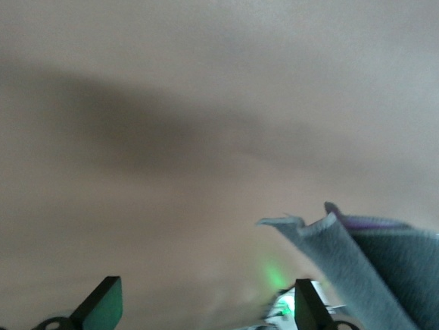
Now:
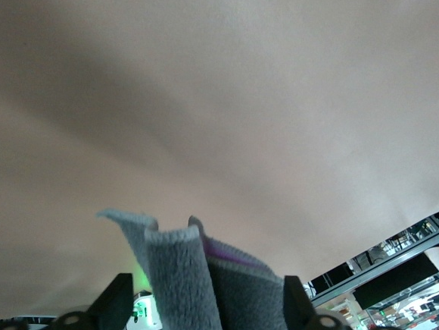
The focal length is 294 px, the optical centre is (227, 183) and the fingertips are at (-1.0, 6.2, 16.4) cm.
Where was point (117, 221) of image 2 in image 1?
[273, 226]
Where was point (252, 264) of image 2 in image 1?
[391, 226]
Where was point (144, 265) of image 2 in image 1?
[308, 251]
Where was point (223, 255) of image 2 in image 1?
[363, 226]
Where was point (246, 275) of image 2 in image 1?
[389, 236]
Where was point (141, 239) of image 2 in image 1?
[295, 233]
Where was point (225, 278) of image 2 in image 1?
[372, 243]
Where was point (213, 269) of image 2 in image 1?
[358, 240]
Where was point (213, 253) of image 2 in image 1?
[354, 227]
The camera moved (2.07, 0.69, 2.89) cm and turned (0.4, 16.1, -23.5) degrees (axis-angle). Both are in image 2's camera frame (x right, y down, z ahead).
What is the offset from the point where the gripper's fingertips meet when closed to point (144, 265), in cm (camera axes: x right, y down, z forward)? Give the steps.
Match in image 1: (308, 251)
Lens distortion: small
Without the rotation = (308, 251) rotated by (-0.4, -16.1, 23.5) degrees = (193, 261)
Shift in x = 193 - 144 = 49 px
Pixels from centre = 193 - 227 = -34 px
Depth = (focal length * move right - pixels from centre * move ahead) / shift = (294 * 2.07 - (-34) * 2.89) / 49 = (608.58 - (-98.26)) / 49 = 706.84 / 49 = 14.4 cm
Right of the camera = (x - centre x) * depth / focal length = (144 - 227) * 14.4 / 294 = -4.1 cm
Down from the camera = (y - centre y) * depth / focal length = (265 - 183) * 14.4 / 294 = 4.0 cm
From the fingertips = (right, down, depth) - fingertips = (-4.1, 4.0, 14.4) - (-1.0, 6.2, 16.4) = (-3.1, -2.2, -2.0) cm
Between the fingers? no
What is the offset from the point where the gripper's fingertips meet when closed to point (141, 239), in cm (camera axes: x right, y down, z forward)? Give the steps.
Match in image 1: (295, 233)
Lens distortion: small
Without the rotation = (295, 233) rotated by (-0.4, -16.1, 23.5) degrees = (188, 240)
Shift in x = 188 - 141 = 47 px
Pixels from centre = 188 - 227 = -39 px
Depth = (focal length * move right - pixels from centre * move ahead) / shift = (294 * 2.07 - (-39) * 2.89) / 47 = (608.58 - (-112.71)) / 47 = 721.29 / 47 = 15.3 cm
Right of the camera = (x - centre x) * depth / focal length = (141 - 227) * 15.3 / 294 = -4.5 cm
Down from the camera = (y - centre y) * depth / focal length = (239 - 183) * 15.3 / 294 = 2.9 cm
From the fingertips = (right, down, depth) - fingertips = (-4.5, 2.9, 15.3) - (-1.0, 6.2, 16.4) = (-3.5, -3.3, -1.1) cm
Between the fingers? no
